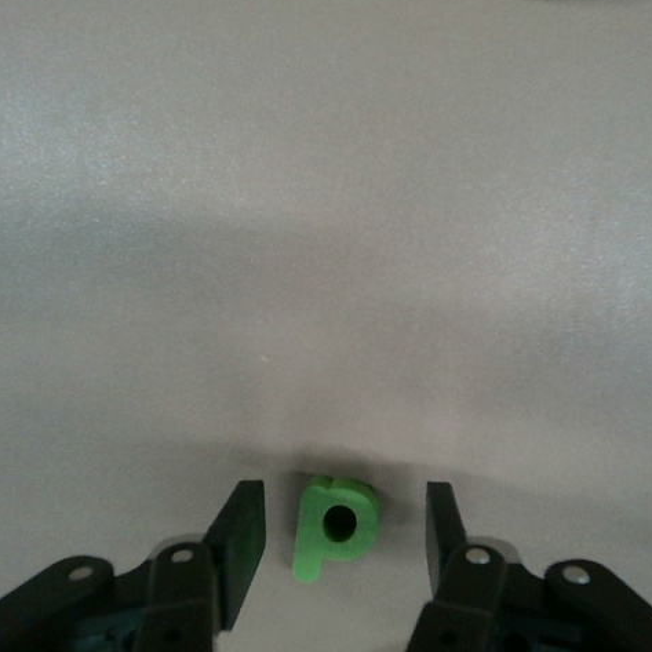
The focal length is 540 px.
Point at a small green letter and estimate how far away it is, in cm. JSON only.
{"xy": [339, 507], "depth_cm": 16.4}
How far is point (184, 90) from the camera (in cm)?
15.0
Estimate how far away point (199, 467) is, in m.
0.164
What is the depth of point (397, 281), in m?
0.157
